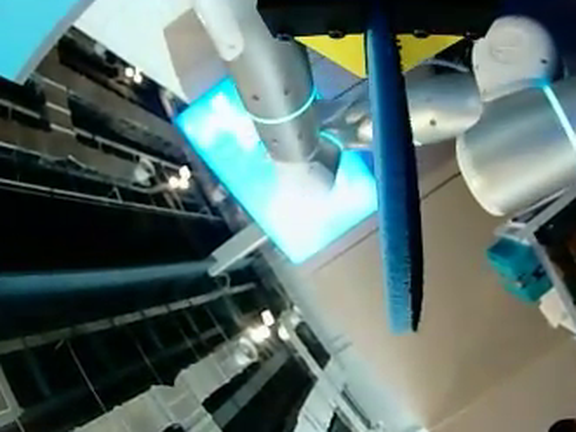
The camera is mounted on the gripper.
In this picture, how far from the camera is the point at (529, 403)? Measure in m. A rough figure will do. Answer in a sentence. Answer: The distance from the camera to the point at (529, 403) is 1.9 m.
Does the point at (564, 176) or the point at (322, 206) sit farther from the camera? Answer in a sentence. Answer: Between the point at (564, 176) and the point at (322, 206), the more distant from the lens is the point at (322, 206).
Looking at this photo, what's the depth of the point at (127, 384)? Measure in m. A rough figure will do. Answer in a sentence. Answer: As far as I can tell, the point at (127, 384) is 4.2 m from the camera.
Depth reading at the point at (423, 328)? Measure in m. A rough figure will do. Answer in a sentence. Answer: The point at (423, 328) lies at roughly 2.2 m from the camera.
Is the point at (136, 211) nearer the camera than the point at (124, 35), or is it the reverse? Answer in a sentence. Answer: Measured from the camera, the closer of the point at (136, 211) and the point at (124, 35) is the point at (124, 35).
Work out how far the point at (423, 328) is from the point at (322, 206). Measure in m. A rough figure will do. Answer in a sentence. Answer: A string stretched from the point at (423, 328) to the point at (322, 206) would measure 1.1 m.
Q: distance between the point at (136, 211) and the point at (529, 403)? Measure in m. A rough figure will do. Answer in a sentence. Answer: The point at (136, 211) and the point at (529, 403) are 6.7 m apart.
